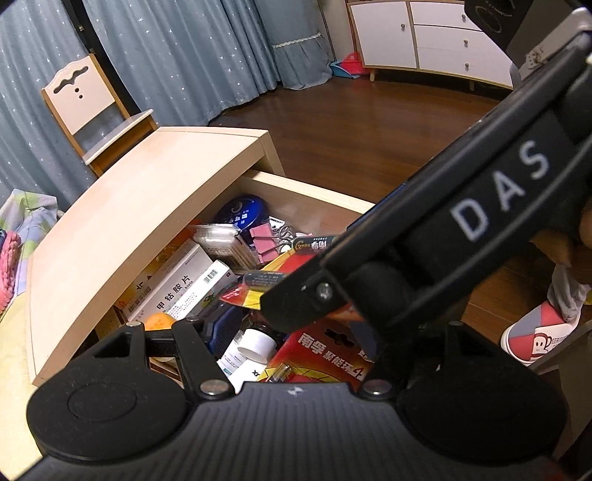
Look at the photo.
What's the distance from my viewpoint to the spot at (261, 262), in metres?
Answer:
0.277 metres
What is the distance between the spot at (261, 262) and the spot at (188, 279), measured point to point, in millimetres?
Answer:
76 millimetres
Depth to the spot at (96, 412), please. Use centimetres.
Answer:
4.0 centimetres
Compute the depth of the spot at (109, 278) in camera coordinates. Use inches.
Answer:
7.9 inches
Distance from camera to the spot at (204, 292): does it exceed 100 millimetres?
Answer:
yep
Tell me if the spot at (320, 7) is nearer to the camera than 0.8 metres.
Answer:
nope
